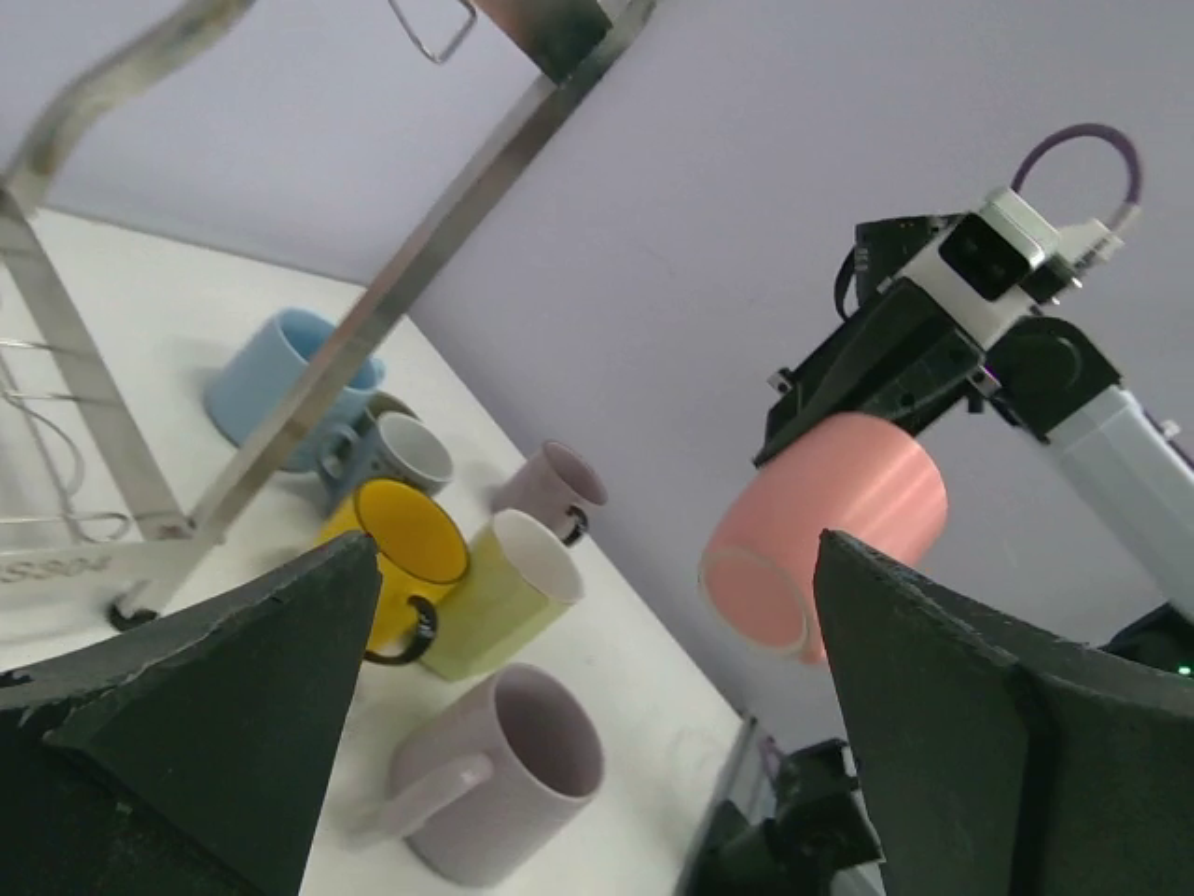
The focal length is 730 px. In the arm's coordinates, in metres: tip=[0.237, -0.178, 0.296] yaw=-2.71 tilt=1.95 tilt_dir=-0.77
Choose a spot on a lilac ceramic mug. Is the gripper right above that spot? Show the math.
Lilac ceramic mug: pixel (504, 770)
Going straight down, the gripper lands: below the picture
Error right in the picture ≈ 0.113 m
Error up in the picture ≈ 0.171 m
Picture right, in the arm's axes = (cos(yaw), sin(yaw)) = (cos(-2.71), sin(-2.71)) = (-0.908, -0.418)
Picture up, in the arm's axes = (-sin(yaw), cos(yaw)) = (0.418, -0.908)
Move = error right × picture right + error up × picture up = 0.113 × (-0.908, -0.418) + 0.171 × (0.418, -0.908) = (-0.031, -0.203) m
Target = tip + move = (0.237, -0.178) + (-0.031, -0.203) = (0.206, -0.381) m
Distance to move = √((-0.031)² + (-0.203)²) = 0.205 m
Lined up (within 0.02 m)? 0.205 ≥ 0.02, so no
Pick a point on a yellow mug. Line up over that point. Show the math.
Yellow mug: pixel (420, 542)
Going straight down, the gripper lands: below the picture
Error right in the picture ≈ 0.016 m
Error up in the picture ≈ 0.309 m
Picture right, in the arm's axes = (cos(yaw), sin(yaw)) = (cos(-2.71), sin(-2.71)) = (-0.908, -0.418)
Picture up, in the arm's axes = (-sin(yaw), cos(yaw)) = (0.418, -0.908)
Move = error right × picture right + error up × picture up = 0.016 × (-0.908, -0.418) + 0.309 × (0.418, -0.908) = (0.115, -0.287) m
Target = tip + move = (0.237, -0.178) + (0.115, -0.287) = (0.352, -0.465) m
Distance to move = √(0.115² + (-0.287)²) = 0.309 m
Lined up to begin with (within 0.02 m)? 0.309 ≥ 0.02, so no
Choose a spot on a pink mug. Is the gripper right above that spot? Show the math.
Pink mug: pixel (855, 476)
Going straight down, the gripper lands: below the picture
Error right in the picture ≈ 0.115 m
Error up in the picture ≈ 0.163 m
Picture right, in the arm's axes = (cos(yaw), sin(yaw)) = (cos(-2.71), sin(-2.71)) = (-0.908, -0.418)
Picture up, in the arm's axes = (-sin(yaw), cos(yaw)) = (0.418, -0.908)
Move = error right × picture right + error up × picture up = 0.115 × (-0.908, -0.418) + 0.163 × (0.418, -0.908) = (-0.036, -0.196) m
Target = tip + move = (0.237, -0.178) + (-0.036, -0.196) = (0.201, -0.374) m
Distance to move = √((-0.036)² + (-0.196)²) = 0.199 m
Lined up (within 0.02 m)? 0.199 ≥ 0.02, so no
